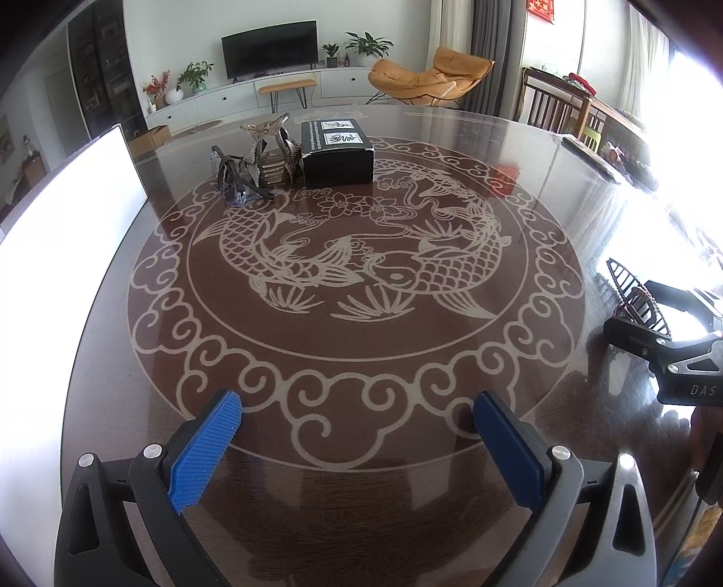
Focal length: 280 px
### Distance from camera to the surface at (370, 177) minus distance to the surface at (502, 491): what is it? Tell me briefly.
That's about 12.0 centimeters.

### Does this frame include the black box?
Yes

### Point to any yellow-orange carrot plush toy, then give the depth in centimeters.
This photo doesn't show any yellow-orange carrot plush toy.

### Depth of the desk at pixel (533, 148) minus depth of the surface at (299, 387)? Tell me briefly.
That's about 20.0 centimeters.

